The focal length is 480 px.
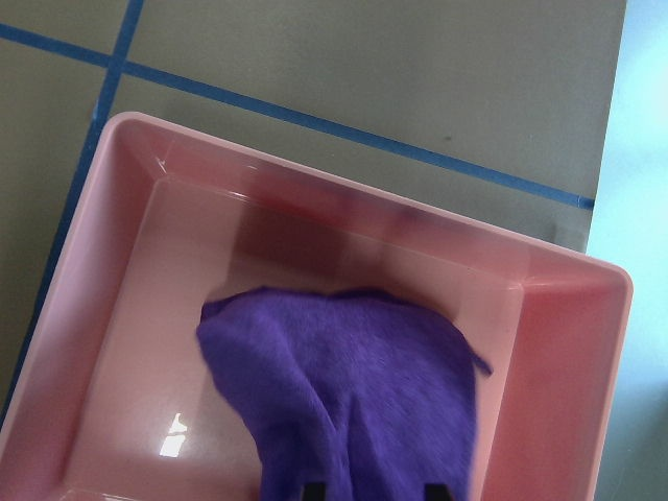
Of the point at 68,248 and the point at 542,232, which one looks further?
the point at 542,232

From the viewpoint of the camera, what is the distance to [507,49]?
0.413 meters

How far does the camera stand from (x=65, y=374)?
0.917ft

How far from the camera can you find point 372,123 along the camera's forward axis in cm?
38.6

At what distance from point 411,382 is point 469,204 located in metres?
0.158

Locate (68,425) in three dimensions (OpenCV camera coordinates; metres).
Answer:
(-0.173, 0.114, 0.312)

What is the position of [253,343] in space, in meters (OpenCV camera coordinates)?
(-0.046, 0.053, 0.268)

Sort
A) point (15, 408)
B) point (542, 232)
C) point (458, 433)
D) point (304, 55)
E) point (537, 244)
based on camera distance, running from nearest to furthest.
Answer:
point (15, 408) < point (537, 244) < point (458, 433) < point (304, 55) < point (542, 232)

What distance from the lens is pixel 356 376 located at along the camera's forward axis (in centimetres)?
30.4

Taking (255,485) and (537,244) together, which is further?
(255,485)

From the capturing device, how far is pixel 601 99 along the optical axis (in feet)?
1.400

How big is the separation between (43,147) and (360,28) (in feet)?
0.836

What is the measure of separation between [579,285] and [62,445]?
1.195 feet

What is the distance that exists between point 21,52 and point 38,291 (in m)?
0.170

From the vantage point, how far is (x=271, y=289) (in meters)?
0.348

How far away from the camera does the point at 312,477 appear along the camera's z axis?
0.774 ft

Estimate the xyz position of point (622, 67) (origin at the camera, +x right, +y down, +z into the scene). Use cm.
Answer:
(26.0, -16.4, 43.5)

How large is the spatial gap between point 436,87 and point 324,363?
0.805 feet

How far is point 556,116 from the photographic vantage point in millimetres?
417

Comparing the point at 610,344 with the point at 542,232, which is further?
the point at 542,232

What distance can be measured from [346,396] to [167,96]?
0.249 metres

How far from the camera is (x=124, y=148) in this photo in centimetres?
27.1

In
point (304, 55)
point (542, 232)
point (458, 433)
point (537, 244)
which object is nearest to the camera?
point (537, 244)
